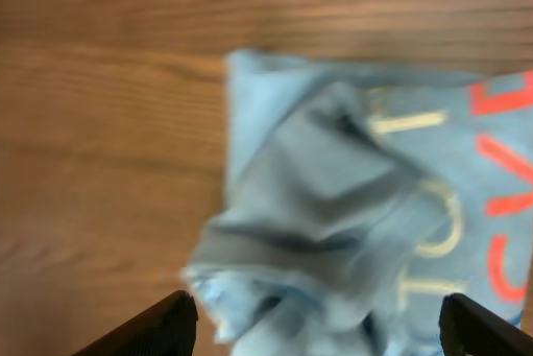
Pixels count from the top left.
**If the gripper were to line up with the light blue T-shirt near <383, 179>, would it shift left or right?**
Right.

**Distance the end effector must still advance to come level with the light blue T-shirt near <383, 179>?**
~0.093 m.

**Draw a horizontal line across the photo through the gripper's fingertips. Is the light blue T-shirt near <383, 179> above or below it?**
Above.

